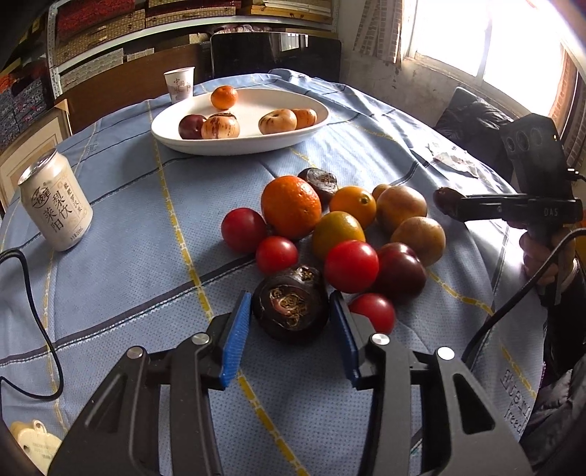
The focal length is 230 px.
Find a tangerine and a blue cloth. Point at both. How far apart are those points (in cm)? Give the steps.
Tangerine: at (289, 204), depth ≈ 14.5 cm
Blue cloth: at (125, 288), depth ≈ 13.3 cm
Difference across the image ≈ 13.6 cm
Depth difference = 14.5 - 13.3 = 1.2 cm
Total distance = √(difference across the image² + depth difference²) = √(13.6² + 1.2²) = 13.7 cm
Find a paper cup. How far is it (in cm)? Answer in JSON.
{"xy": [180, 80], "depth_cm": 35.9}
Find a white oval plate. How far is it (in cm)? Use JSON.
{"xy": [255, 103], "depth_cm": 35.7}
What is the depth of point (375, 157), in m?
0.278
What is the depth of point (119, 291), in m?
0.130
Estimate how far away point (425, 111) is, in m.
1.103
